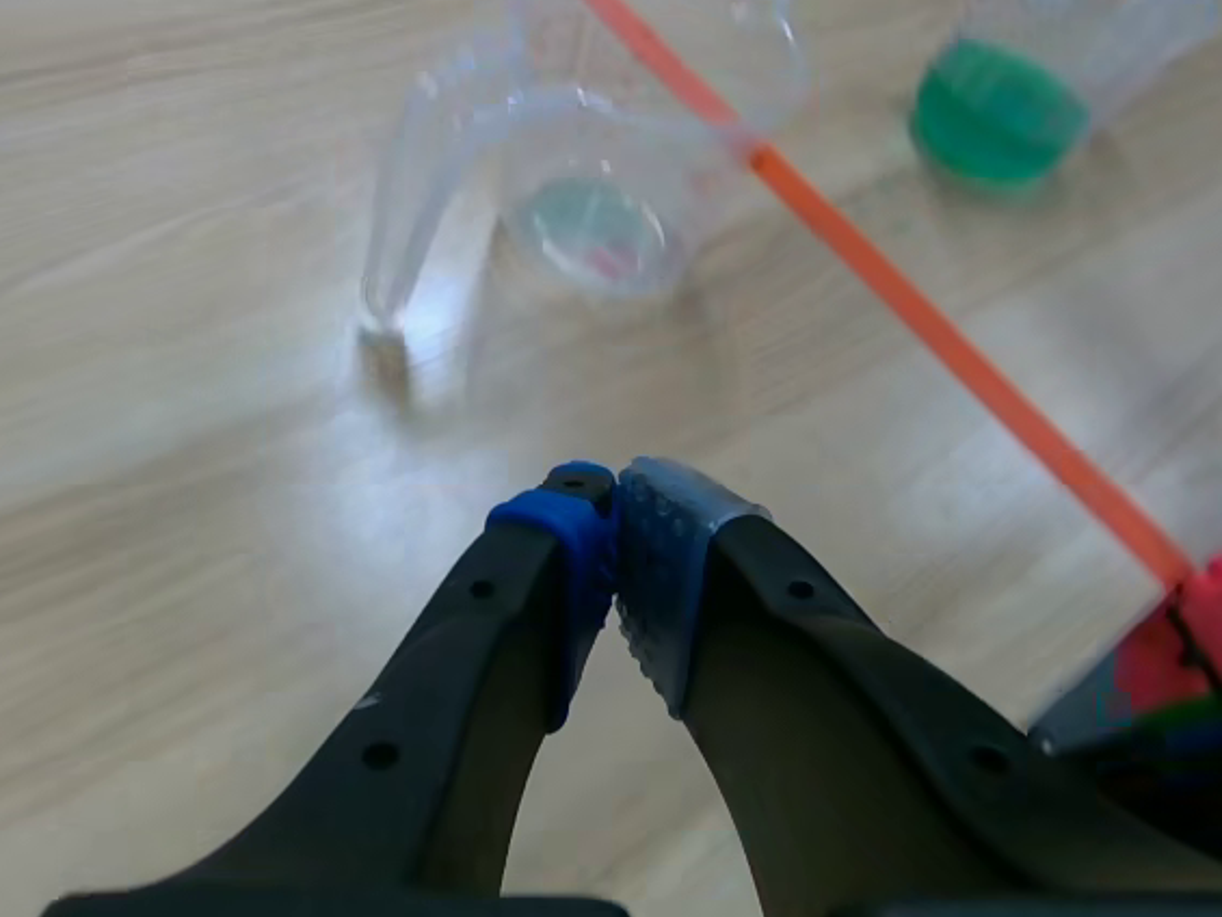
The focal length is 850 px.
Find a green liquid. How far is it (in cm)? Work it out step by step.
Position in the image: (998, 120)
Endpoints: (922, 82), (1066, 153)
Size in pixels = √((1066 - 922)² + (153 - 82)²) = 161 px
Physical size ≈ 7.1 cm
Depth = focal length × physical size / size in pixels = 850 × 7.1 / 161 = 37.5 cm
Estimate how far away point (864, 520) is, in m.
0.28
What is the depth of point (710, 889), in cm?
21.2
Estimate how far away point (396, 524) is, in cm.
24.5
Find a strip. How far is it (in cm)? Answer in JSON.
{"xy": [1073, 470], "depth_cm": 30.9}
